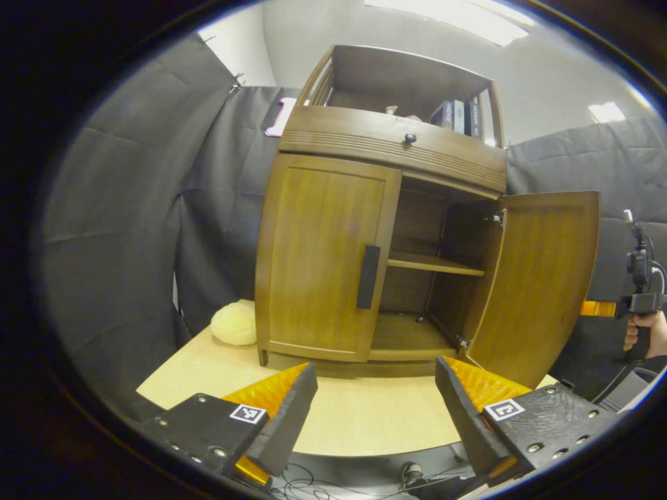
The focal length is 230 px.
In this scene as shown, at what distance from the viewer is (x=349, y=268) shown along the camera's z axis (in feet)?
0.730

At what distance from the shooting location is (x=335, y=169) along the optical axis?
0.206 metres

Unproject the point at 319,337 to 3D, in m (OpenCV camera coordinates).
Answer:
(-0.018, 0.111, 0.234)

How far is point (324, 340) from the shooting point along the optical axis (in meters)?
0.234

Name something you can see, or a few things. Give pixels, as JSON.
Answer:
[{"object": "pale fluffy ball", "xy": [233, 324]}, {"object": "pale wooden table", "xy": [358, 417]}, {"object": "shoe cabinet", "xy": [373, 229]}]

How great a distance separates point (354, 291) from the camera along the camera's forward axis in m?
0.226

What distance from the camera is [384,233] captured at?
0.217 meters

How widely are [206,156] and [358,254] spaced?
888 mm

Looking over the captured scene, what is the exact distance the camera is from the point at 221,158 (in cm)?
75.4

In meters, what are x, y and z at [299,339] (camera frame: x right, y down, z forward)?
(-0.043, 0.115, 0.235)

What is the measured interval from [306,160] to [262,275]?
0.455ft

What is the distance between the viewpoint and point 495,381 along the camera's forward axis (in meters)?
0.069

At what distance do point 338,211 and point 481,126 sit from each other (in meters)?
0.273

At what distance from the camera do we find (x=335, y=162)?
204 millimetres

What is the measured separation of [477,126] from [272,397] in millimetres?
409
